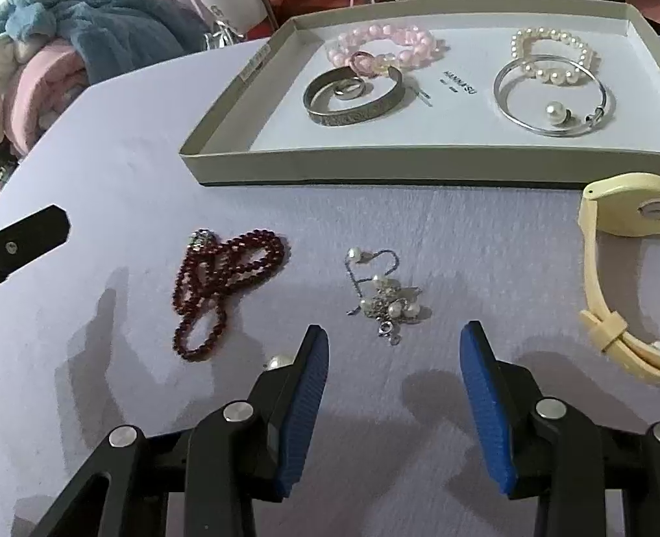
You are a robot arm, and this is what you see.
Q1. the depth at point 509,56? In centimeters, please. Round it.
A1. 23 cm

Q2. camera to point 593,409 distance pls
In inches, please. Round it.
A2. 4 in

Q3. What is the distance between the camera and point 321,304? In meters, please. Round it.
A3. 0.17 m

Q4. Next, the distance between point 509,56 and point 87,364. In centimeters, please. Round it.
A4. 33 cm

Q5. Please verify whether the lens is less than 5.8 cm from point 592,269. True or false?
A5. false

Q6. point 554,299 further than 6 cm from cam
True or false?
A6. true

